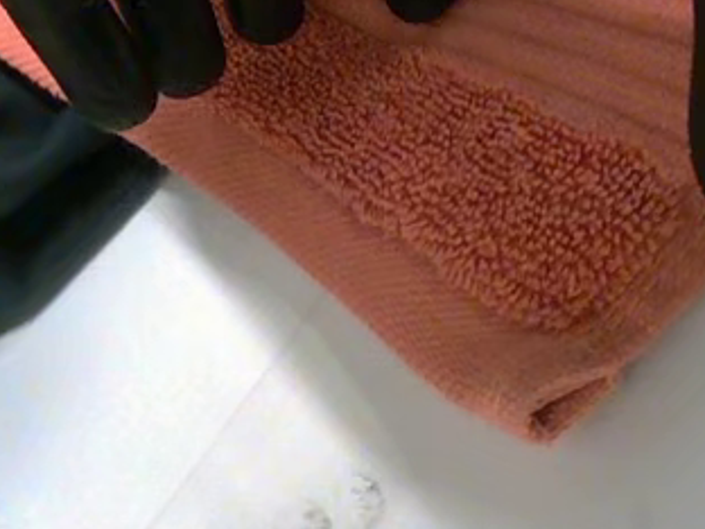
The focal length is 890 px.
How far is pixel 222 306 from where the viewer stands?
0.540 ft

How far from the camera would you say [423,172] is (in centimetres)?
13.2

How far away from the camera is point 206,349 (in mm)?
161

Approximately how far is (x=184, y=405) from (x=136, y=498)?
17 mm

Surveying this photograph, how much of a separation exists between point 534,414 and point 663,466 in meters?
0.016

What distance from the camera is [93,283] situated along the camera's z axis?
19.2 centimetres

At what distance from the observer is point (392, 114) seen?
139 mm

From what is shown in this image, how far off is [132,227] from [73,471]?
53 mm

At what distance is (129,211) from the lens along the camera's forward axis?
0.196 meters

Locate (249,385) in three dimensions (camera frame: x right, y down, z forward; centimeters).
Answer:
(-1.7, 2.0, 15.1)

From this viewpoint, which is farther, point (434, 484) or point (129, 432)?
point (129, 432)

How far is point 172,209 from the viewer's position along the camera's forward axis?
188mm

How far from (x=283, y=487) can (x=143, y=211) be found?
80 millimetres

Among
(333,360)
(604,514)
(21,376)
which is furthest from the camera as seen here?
(21,376)

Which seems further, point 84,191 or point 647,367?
point 84,191

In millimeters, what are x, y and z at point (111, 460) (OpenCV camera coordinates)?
(-43, 35, 163)

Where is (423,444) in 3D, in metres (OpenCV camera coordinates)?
(0.010, 0.025, 0.126)

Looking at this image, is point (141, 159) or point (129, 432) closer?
point (129, 432)

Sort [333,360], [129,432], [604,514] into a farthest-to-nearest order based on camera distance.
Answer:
[129,432] → [333,360] → [604,514]

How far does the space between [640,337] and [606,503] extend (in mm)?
20

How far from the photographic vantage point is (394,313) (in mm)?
127

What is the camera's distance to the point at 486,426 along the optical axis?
122 mm
